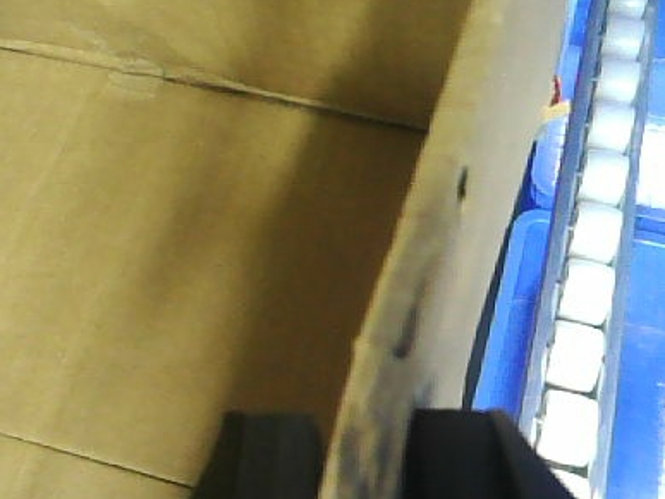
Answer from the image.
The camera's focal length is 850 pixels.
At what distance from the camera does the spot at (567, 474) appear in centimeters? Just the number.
37.7
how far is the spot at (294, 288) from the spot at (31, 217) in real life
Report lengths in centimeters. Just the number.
10.5
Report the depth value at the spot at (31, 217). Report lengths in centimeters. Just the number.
32.4
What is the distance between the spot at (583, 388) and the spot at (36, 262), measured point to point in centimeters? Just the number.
24.7
